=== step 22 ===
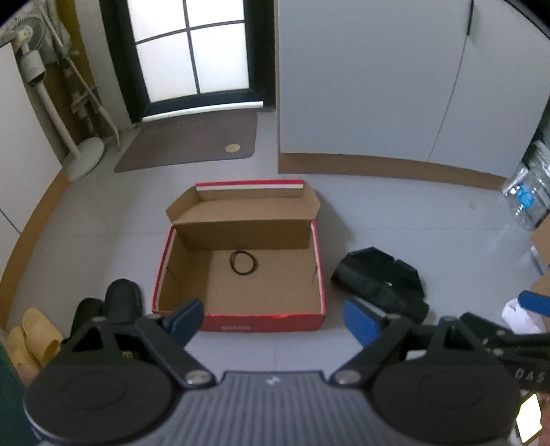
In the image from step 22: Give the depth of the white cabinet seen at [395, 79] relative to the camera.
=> Around 48.3 cm.
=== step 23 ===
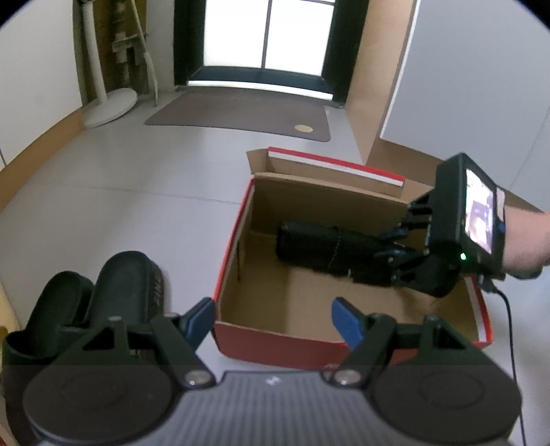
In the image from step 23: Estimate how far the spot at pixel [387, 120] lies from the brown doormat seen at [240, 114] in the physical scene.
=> My estimate is 45.0 cm.
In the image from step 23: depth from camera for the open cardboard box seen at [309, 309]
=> Around 31.5 cm.
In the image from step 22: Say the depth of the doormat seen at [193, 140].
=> It's roughly 92.3 cm from the lens.
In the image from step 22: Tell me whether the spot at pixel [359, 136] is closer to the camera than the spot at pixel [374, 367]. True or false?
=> false
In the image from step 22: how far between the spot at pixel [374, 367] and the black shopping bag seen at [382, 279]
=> It's about 45.1 cm.
